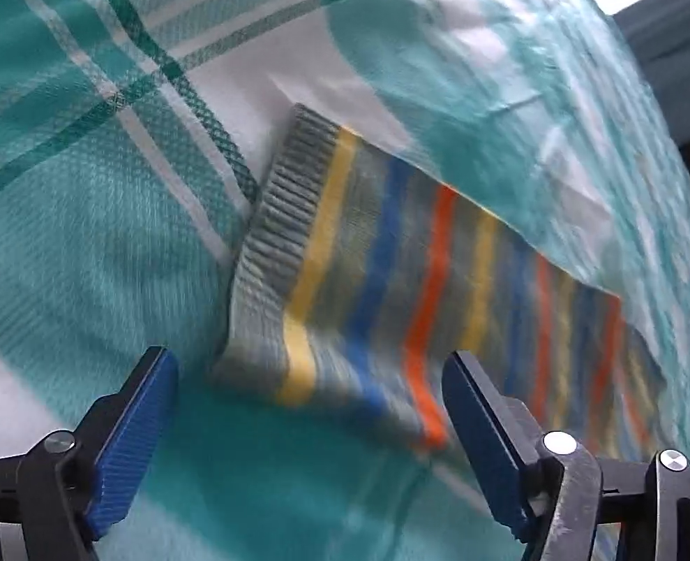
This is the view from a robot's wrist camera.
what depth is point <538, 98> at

The depth is 28.1 centimetres.

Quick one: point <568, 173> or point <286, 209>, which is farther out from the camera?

point <568, 173>

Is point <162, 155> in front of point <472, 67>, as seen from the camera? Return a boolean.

true

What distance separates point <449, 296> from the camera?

The depth is 16.8 centimetres.

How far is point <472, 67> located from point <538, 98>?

About 9.3 centimetres.

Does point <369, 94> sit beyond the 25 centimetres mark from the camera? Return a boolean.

false

